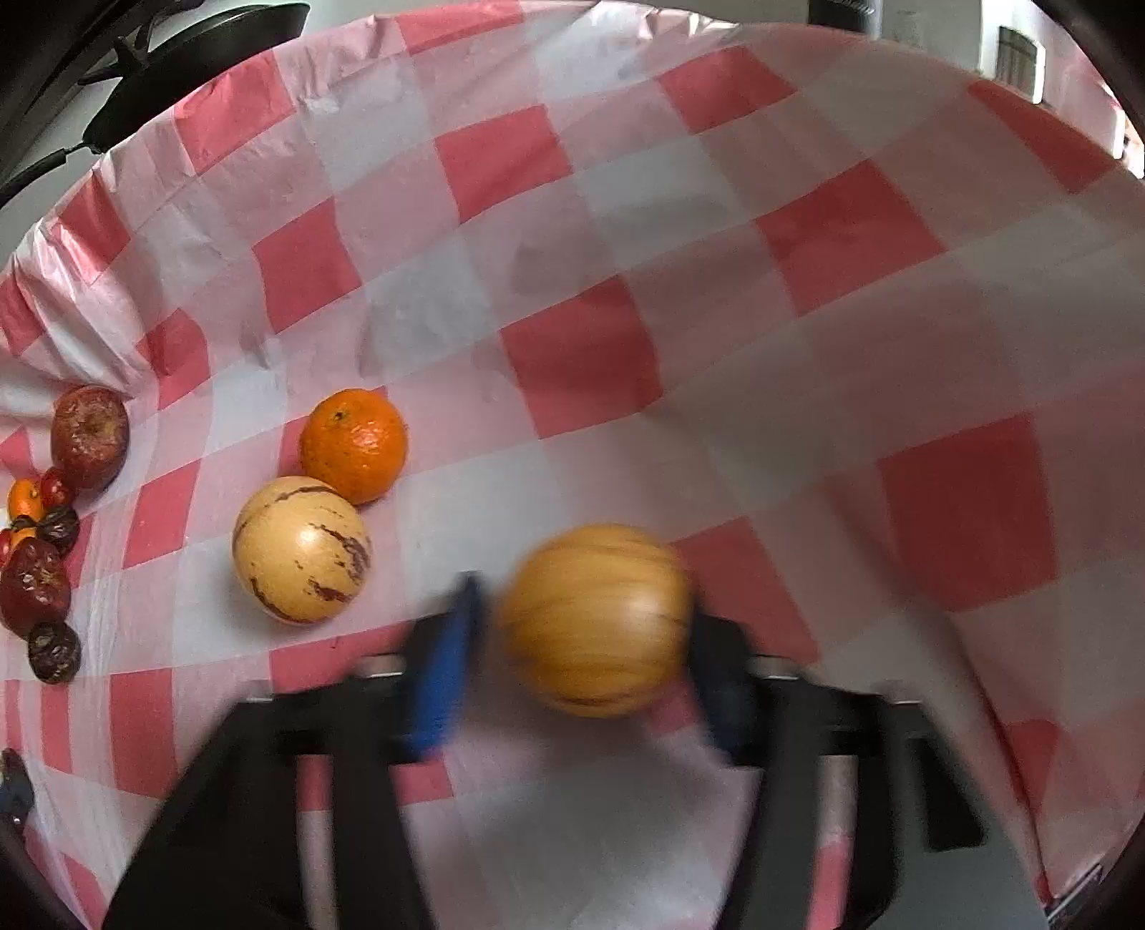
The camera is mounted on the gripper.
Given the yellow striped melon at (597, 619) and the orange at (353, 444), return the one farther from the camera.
the orange

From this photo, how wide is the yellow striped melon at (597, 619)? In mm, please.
About 43 mm.

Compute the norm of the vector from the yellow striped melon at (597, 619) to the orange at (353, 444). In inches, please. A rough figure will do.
My estimate is 4 in.

